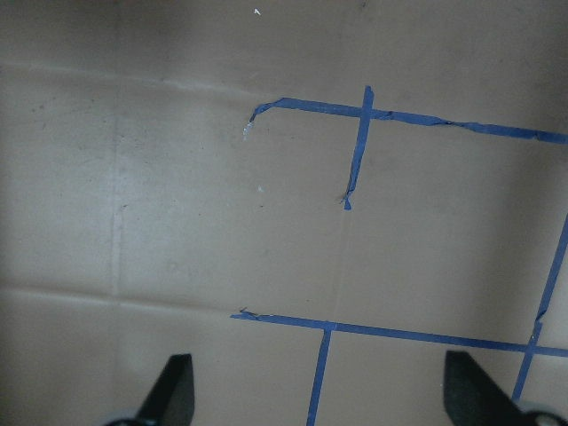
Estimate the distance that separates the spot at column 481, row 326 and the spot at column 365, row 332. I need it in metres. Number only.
0.134

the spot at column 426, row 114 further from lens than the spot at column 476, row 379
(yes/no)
Yes

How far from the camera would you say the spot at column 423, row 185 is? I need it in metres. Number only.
0.436

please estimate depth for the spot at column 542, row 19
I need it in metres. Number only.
0.395

